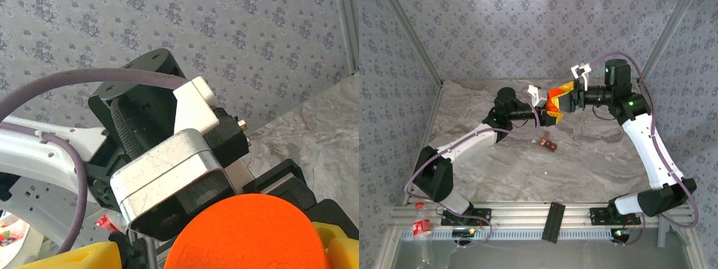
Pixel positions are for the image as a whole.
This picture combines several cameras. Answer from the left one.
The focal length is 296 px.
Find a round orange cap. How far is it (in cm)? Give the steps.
Position in the image: (245, 263)
Edge pixels: (167, 258), (327, 258)
Size in the image = 327 − 167 = 160 px
Actual size ≈ 4.7 cm
Distance from the camera = focal length × actual size / size in the image = 296 × 4.7 / 160 = 8.7 cm
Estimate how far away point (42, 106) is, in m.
0.689
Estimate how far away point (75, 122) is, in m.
0.729
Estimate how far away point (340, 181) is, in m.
0.585
